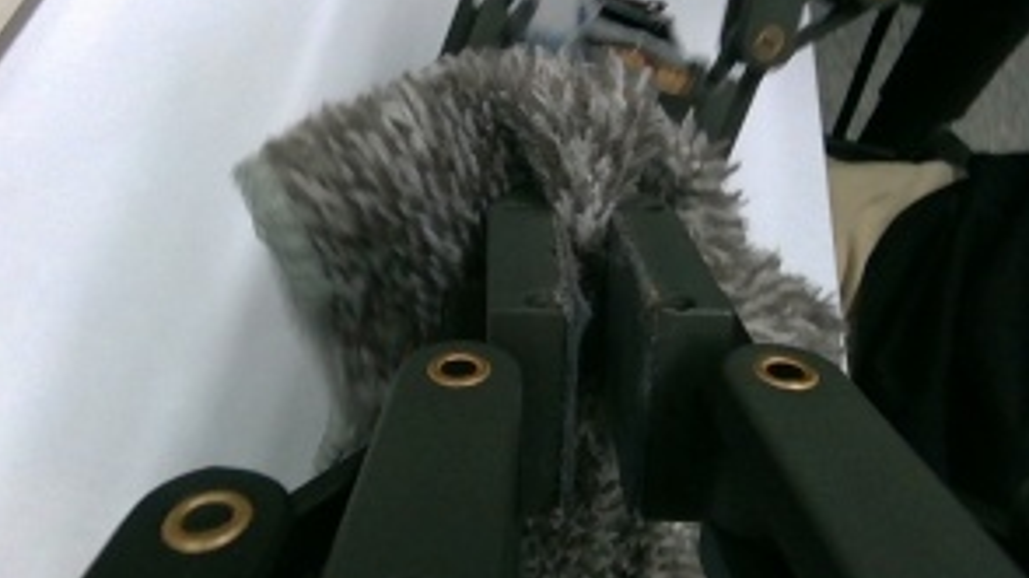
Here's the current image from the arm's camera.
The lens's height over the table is 9 inches.
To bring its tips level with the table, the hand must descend 5 inches.
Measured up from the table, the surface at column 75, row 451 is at 0 inches.
